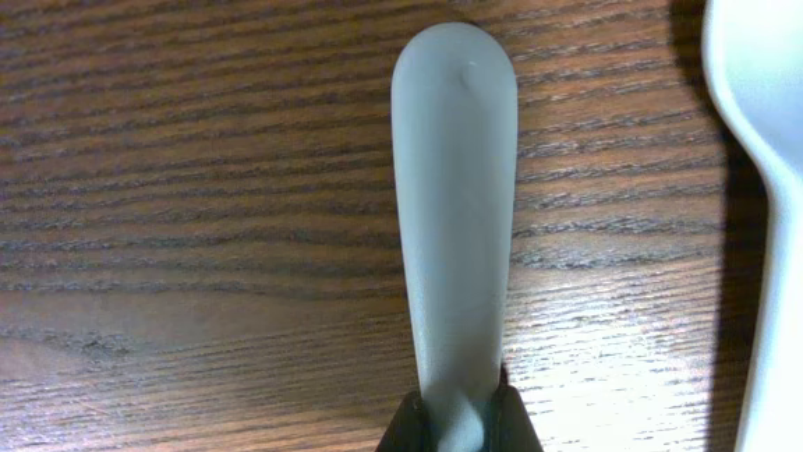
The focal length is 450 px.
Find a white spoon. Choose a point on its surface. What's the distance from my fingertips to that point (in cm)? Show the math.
Where the fingertips would meet: pixel (441, 415), depth ≈ 9.5 cm
White spoon: pixel (453, 88), depth ≈ 7.3 cm
Ahead = object depth - fingertip depth = 7.3 - 9.5 = -2.2 cm
Right of the fingertips ≈ 0.2 cm
Down from the fingertips ≈ -6.1 cm
Distance = √(ahead² + right² + down²) = √((-2.2)² + 0.2² + (-6.1)²) = 6.5 cm
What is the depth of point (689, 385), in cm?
9.7
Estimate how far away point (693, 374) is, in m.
0.10
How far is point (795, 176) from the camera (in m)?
0.07
